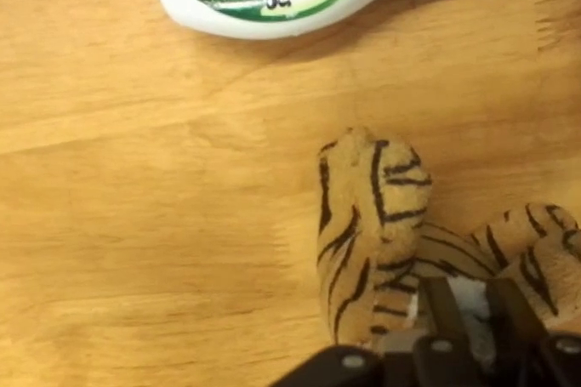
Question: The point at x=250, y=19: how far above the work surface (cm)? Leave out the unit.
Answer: 3.6

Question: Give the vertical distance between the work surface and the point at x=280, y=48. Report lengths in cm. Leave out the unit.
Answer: 0.0

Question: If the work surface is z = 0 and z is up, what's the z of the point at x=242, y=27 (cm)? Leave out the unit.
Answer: 3.4

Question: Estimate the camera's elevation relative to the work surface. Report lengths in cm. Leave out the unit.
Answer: 25.1

